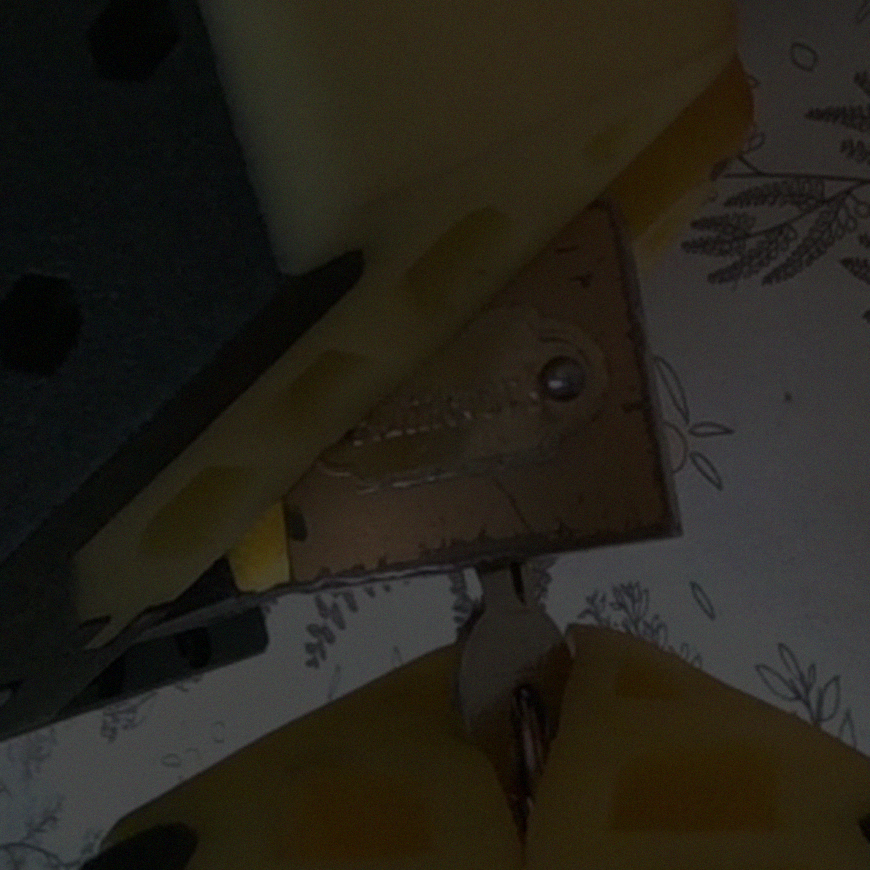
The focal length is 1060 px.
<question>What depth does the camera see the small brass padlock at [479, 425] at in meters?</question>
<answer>That's 0.076 m.</answer>
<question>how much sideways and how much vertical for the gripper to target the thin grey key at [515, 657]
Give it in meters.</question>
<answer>You'd go 0.001 m to the left and 0.012 m up.</answer>
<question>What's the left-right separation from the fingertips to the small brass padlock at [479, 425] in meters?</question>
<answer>Roughly 0.004 m to the left.</answer>
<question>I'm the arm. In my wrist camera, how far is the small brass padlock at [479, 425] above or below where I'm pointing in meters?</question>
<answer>Shift 0.032 m up to line up.</answer>
